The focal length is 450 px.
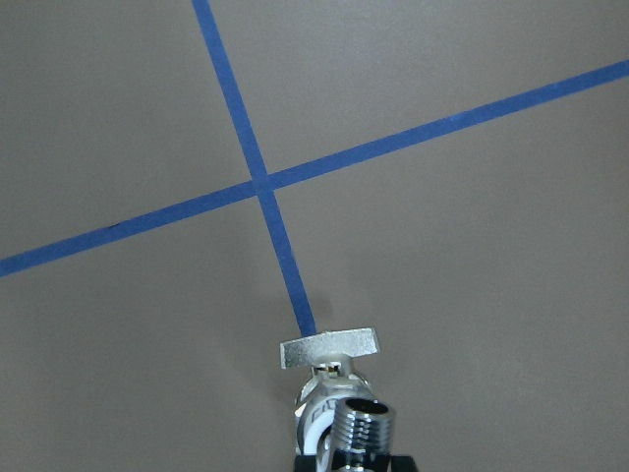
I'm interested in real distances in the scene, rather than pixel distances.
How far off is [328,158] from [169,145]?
3.86 inches

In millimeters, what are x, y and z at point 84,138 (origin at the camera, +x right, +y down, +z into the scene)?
(-142, -59, 278)

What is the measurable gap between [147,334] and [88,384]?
1.77 inches

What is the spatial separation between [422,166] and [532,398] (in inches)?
6.01

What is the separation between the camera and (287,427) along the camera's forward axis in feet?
0.875

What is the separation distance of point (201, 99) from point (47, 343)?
0.568 feet

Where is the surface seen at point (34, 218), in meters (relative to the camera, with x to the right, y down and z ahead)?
(-0.170, -0.009, 0.274)

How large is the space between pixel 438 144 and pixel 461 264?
0.075 metres

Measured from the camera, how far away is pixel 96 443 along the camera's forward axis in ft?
0.869

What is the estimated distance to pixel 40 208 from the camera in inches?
10.82

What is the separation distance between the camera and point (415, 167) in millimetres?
278

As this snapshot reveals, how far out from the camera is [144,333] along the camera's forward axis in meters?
0.270

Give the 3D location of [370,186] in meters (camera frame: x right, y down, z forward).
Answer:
(0.034, -0.029, 0.277)

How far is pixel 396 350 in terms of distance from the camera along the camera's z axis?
27.0 cm

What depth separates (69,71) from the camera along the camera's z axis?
28.1 centimetres

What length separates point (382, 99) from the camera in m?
0.281

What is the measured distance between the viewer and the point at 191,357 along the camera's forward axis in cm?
26.9

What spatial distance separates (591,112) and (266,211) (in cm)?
21.0
